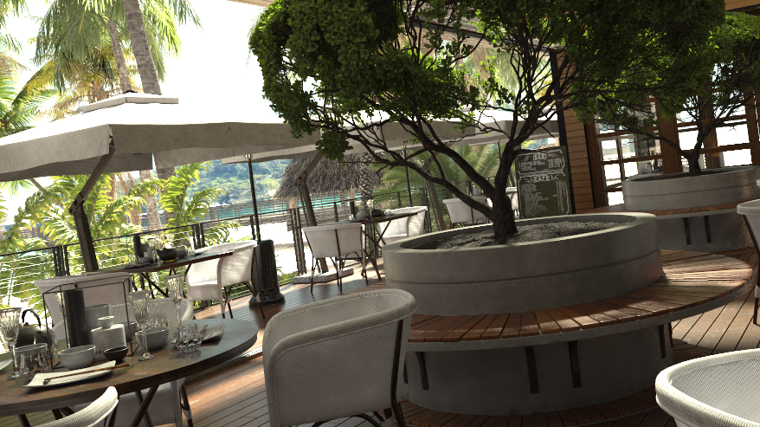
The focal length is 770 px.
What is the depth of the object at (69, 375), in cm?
242.3
